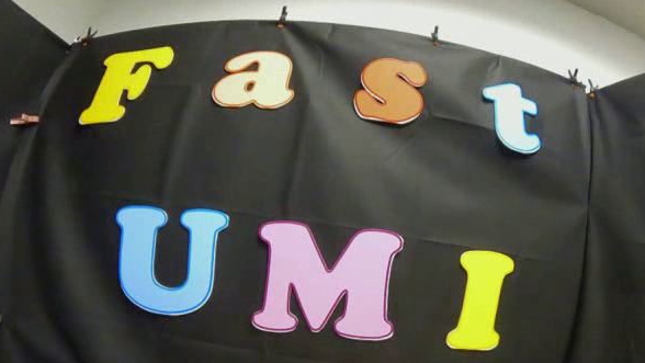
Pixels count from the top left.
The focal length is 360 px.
How big is the depth gap between the surface at (407, 126) and the surface at (290, 299)? Answer in a sentence.
The surface at (407, 126) is farther by 14.1 centimeters.
Work out how far the surface at (588, 359) is from the camera's viewpoint. Tell me briefly.
Depth: 65.9 centimeters.
I want to know how far the surface at (142, 261) is from the camera. Answer in a sentence.
It's about 83.4 centimeters away.
In three-dimensional space, how far apart are the surface at (407, 126) and the surface at (588, 359)? Tell me briefly.
Best guess: 92.5 centimeters.
I want to know how far the surface at (290, 299) is from the surface at (142, 261). Tell me briefly.
roughly 42.1 centimeters
